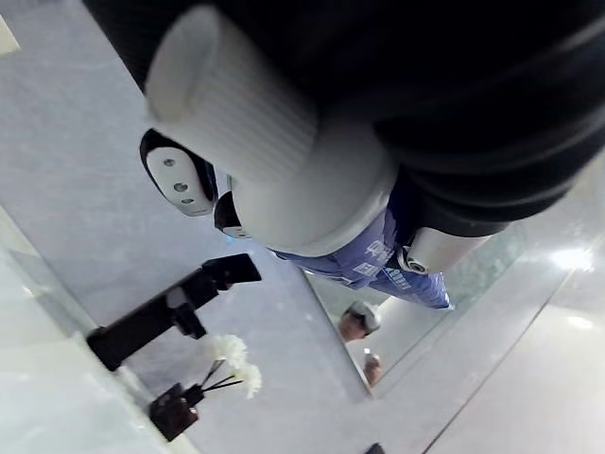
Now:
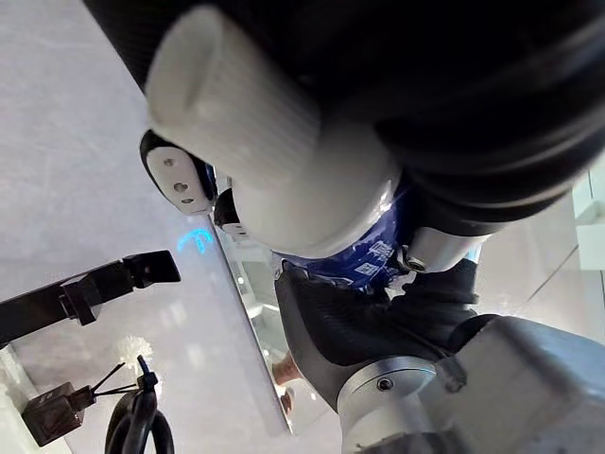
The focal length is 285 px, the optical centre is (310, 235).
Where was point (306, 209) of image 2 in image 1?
moved
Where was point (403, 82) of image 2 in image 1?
on the gripper
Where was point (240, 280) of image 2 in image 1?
hidden
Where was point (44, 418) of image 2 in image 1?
[168, 417]
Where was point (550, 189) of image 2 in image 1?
on the gripper
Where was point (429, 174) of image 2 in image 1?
on the gripper
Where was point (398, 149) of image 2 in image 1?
on the gripper
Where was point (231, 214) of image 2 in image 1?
on the gripper
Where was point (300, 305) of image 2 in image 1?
moved
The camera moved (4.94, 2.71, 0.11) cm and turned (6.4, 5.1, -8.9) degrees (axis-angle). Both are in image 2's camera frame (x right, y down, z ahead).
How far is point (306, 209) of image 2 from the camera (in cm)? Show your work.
Match in image 1: it moved, so can't triangulate
Estimated depth ≈ 7.9 cm
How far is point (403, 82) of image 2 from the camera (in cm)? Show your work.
Match in image 1: it moves with the camera, so can't triangulate
Estimated depth ≈ 5.1 cm
